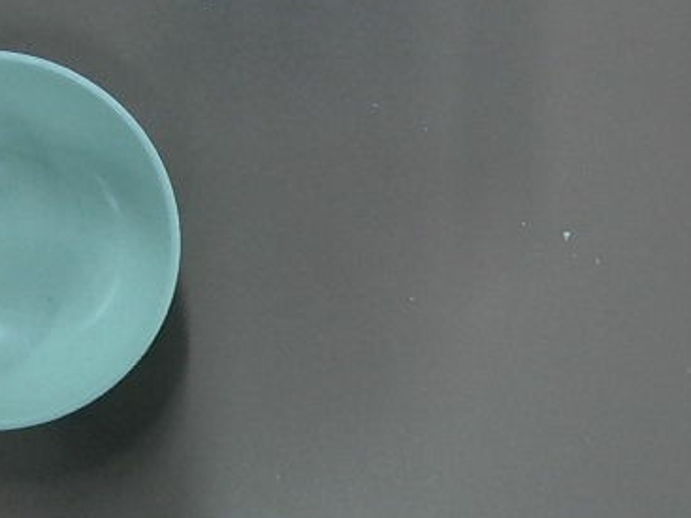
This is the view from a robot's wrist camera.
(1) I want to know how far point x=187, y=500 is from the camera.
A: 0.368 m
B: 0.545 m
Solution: A
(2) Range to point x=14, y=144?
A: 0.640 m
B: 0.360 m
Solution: B
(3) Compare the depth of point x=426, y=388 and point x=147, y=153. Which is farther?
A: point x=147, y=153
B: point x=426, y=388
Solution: B
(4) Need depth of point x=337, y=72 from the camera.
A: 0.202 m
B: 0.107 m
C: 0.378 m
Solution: C
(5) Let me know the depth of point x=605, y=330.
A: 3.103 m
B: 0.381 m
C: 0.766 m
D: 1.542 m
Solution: B
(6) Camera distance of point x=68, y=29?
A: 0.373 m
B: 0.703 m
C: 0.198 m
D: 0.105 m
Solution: A
